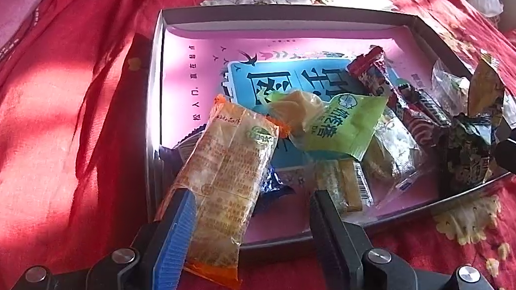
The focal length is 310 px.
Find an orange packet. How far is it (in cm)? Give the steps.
Pixel: (227, 175)
Edges: (175, 178), (256, 200)
Apparent size = √((256 - 175)² + (200 - 178)²) = 84 px
Physical size ≈ 3.8 cm
Depth = focal length × physical size / apparent size = 310 × 3.8 / 84 = 14.0 cm
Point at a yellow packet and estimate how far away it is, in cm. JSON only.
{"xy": [486, 88], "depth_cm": 20.0}
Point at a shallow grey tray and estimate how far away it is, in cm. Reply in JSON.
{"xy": [286, 13], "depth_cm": 30.5}
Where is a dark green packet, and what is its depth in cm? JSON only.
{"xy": [464, 158], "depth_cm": 18.4}
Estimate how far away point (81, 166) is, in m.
0.189
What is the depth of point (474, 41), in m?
0.388
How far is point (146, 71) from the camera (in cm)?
25.0
